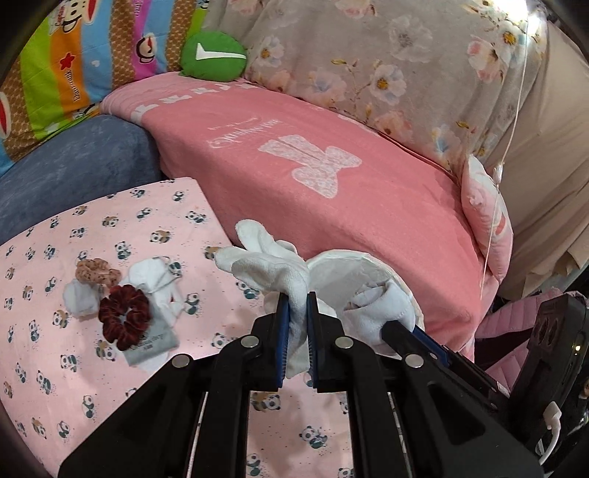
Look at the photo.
Question: What is the distance between the camera and the white glove-like cloth at (265, 268)?
Answer: About 12.9 cm.

Question: The small grey pouch at (151, 348) or the white tick at (214, 55), farther from camera?
Answer: The white tick.

Question: Can you estimate how far the grey floral fabric at (368, 55) is from the small grey pouch at (151, 348)?
Answer: About 106.8 cm.

